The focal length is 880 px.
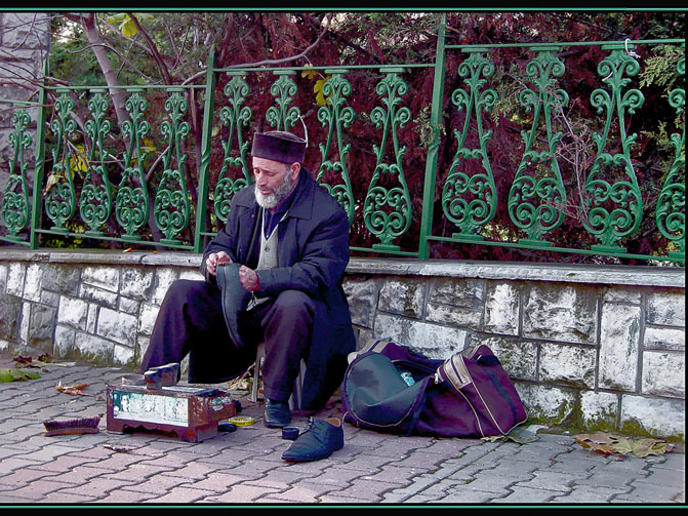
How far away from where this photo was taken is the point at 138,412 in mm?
4293

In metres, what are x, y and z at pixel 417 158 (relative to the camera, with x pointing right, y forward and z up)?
(0.54, 6.41, 0.73)

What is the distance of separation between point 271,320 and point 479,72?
1.87 meters

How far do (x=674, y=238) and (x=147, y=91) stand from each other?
14.4 feet

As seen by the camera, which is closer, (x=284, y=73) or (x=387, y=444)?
(x=387, y=444)

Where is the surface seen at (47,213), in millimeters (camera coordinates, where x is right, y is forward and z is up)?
(-2247, 6643, 334)

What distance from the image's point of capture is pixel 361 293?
523cm

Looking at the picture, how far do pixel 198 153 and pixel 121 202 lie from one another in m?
0.72

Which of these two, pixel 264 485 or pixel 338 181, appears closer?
pixel 264 485

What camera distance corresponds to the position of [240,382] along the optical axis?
557 cm

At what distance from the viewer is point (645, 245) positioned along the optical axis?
20.3 feet

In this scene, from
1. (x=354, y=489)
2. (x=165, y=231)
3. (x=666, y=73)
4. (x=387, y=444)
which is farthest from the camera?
(x=165, y=231)

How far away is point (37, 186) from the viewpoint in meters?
6.67

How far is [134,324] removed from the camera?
5.92 meters

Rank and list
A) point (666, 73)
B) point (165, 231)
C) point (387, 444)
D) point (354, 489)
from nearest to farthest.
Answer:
point (354, 489), point (387, 444), point (666, 73), point (165, 231)

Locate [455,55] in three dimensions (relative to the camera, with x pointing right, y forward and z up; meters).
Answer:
(0.77, 6.09, 1.40)

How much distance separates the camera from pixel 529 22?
602cm

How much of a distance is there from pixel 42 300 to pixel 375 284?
8.71 feet

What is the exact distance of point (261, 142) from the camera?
4.76 metres

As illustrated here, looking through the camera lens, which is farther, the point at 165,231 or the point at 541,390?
the point at 165,231

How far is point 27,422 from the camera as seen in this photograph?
14.8 ft

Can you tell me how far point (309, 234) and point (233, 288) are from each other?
1.73ft

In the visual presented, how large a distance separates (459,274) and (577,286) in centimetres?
65
